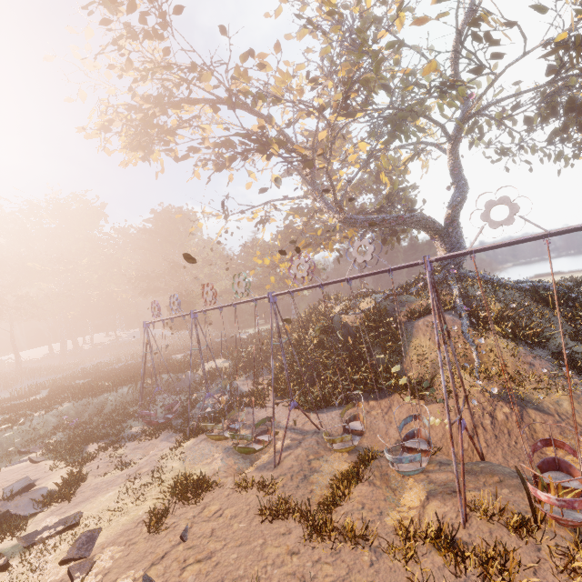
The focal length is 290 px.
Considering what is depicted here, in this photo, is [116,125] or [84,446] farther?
[116,125]

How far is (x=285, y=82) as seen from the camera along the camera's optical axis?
18.5 metres

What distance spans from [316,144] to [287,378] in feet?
65.1

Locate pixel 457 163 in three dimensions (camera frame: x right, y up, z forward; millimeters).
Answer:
(12230, 9364, 21328)

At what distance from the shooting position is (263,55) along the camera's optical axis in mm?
18359

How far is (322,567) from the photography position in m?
6.26

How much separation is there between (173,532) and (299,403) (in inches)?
328

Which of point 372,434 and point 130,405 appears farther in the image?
point 130,405

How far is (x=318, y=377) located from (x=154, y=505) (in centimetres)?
977

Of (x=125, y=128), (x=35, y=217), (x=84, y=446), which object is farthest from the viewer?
(x=35, y=217)

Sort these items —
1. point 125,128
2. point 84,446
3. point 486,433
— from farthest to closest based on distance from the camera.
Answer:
point 125,128, point 84,446, point 486,433

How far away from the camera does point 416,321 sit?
16688 mm

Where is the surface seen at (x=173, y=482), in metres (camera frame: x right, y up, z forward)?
(-4.35, -7.07, 10.74)

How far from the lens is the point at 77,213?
65.3 meters

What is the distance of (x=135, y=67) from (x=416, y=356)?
983 inches

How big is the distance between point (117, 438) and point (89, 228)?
216 ft

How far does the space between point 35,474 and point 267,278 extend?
158ft

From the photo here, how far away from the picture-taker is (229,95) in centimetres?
1759

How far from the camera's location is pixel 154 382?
86.9 ft

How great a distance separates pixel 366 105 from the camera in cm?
1677

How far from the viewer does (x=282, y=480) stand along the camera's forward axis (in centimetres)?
969

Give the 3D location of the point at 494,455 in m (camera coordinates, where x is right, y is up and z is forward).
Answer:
(6.74, -5.44, 9.65)

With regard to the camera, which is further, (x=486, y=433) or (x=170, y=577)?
(x=486, y=433)
